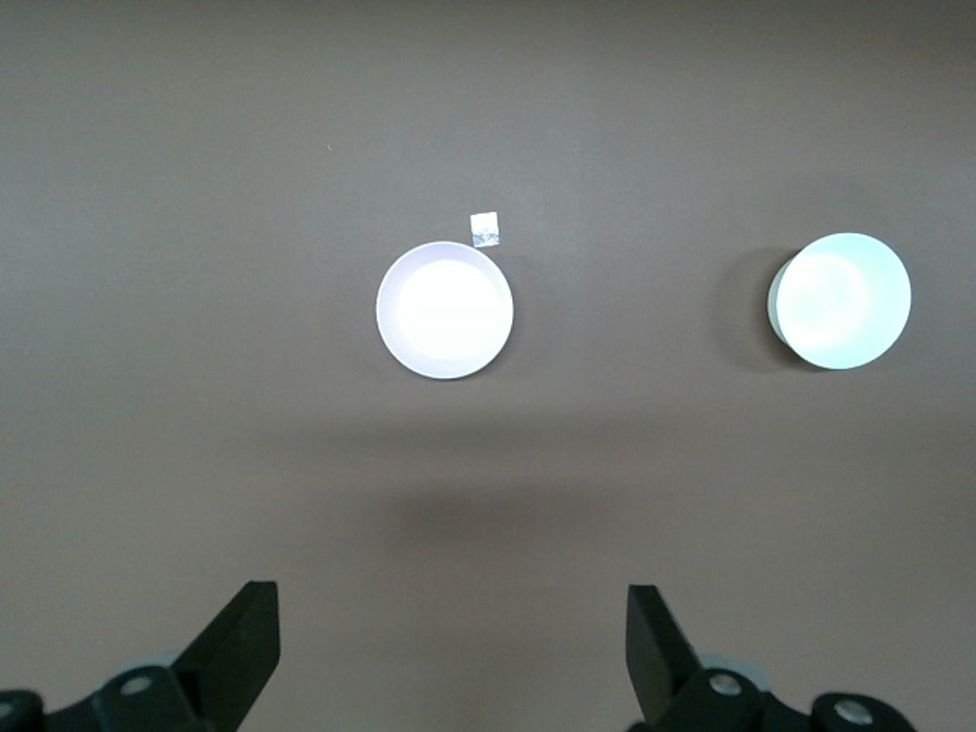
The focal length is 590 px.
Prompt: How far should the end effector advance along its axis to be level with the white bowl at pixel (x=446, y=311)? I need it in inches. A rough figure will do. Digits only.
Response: 16

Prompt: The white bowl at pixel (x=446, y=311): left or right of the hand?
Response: left

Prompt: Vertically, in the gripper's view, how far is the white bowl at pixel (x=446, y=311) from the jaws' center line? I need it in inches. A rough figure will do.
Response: 3 up

